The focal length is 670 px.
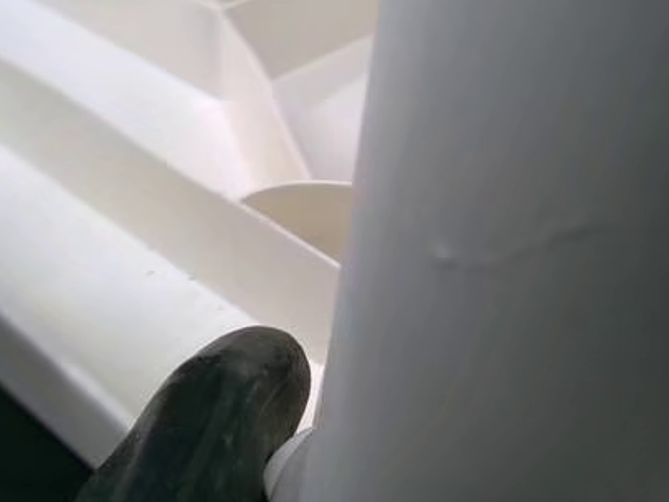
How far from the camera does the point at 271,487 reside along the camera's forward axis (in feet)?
0.227

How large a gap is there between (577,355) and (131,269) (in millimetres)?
150

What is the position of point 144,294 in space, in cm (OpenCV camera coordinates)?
(-4.8, 1.1, 17.4)

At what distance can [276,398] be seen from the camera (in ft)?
0.254

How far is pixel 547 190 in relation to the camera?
0.148 ft

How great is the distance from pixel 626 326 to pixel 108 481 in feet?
0.155

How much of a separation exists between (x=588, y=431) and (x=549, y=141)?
0.023 metres

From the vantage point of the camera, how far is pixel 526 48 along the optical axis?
0.043 metres

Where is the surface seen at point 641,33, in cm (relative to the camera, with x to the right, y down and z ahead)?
(1.9, -1.3, 4.0)

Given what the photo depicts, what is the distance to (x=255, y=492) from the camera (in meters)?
0.067

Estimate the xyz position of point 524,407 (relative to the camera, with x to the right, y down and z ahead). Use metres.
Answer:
(0.015, 0.012, 0.051)

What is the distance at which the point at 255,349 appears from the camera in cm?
8.2

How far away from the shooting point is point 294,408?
0.278 feet

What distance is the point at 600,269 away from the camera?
4.6 cm

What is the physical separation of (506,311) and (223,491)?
0.032 m

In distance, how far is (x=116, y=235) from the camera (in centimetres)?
18.9
